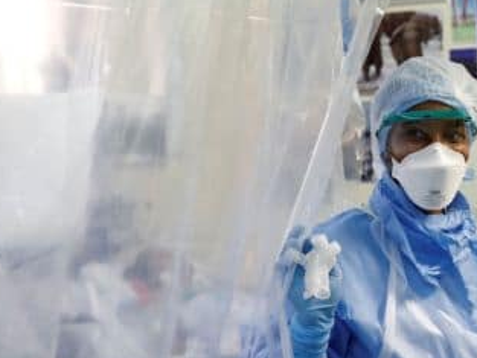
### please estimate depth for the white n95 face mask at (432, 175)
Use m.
2.53 m.

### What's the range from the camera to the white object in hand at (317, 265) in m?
2.34 m.

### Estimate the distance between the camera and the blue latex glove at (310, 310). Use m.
2.35 m.

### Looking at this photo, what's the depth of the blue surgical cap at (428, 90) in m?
2.56 m.

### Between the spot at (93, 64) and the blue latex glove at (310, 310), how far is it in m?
0.57 m.

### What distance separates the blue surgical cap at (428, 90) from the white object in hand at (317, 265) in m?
0.43 m.

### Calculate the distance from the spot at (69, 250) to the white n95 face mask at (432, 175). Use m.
0.65 m.

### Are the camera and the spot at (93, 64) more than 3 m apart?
No.

